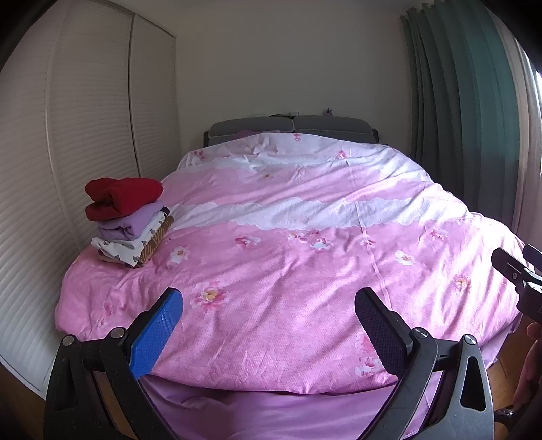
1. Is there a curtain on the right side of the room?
Yes, there is.
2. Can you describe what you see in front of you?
I see a bedroom with a large bed under a pink and white floral cover, a stack of folded fabric on its left side, a pale ribbed panel on the left and a green curtain on the right.
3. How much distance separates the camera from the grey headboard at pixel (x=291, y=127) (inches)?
It's about 78.9 inches away.
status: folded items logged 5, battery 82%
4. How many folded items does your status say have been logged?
My status says 5 folded items have been logged.
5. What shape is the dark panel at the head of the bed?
Long, low and roughly rectangular
